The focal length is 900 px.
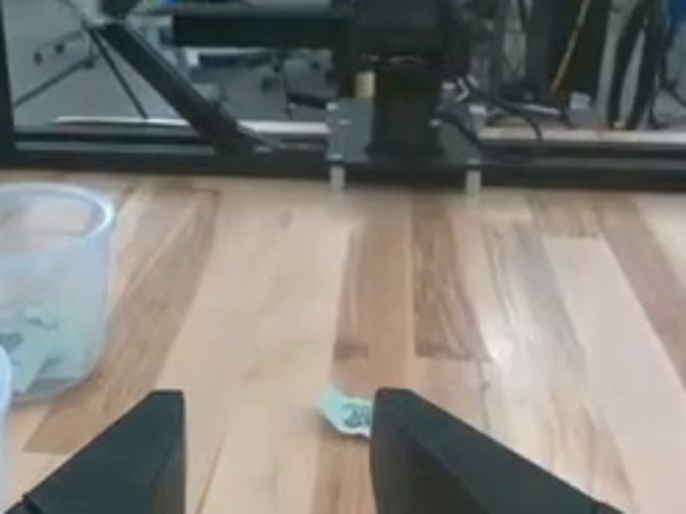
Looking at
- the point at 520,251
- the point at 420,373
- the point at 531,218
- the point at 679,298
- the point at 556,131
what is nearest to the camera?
the point at 420,373

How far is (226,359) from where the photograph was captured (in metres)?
0.482

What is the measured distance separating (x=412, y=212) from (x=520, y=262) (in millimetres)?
112

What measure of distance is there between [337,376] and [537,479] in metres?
0.394

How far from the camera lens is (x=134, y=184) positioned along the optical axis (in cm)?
74.3

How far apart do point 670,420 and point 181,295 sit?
0.276m

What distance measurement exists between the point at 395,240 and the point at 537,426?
0.232m

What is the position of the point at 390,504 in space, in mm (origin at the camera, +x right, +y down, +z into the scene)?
(5, 26, 96)

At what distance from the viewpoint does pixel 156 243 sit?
62.7cm

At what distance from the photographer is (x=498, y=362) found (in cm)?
49.3

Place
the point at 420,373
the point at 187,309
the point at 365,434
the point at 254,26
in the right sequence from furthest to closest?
the point at 254,26
the point at 187,309
the point at 420,373
the point at 365,434

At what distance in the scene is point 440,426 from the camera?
0.309ft

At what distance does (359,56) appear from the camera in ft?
2.389

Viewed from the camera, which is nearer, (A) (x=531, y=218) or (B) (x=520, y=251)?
(B) (x=520, y=251)

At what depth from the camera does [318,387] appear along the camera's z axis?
46.0cm

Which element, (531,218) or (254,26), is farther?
(254,26)

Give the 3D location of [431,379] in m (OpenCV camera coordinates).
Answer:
(0.043, 0.063, 0.474)

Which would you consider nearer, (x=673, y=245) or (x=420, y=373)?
(x=420, y=373)

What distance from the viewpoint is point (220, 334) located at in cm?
50.8

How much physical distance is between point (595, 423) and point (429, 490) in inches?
14.91

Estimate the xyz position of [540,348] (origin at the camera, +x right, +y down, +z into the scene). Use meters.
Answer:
(0.103, 0.050, 0.509)

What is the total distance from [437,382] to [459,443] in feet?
1.267

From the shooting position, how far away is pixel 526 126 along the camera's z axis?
856 millimetres
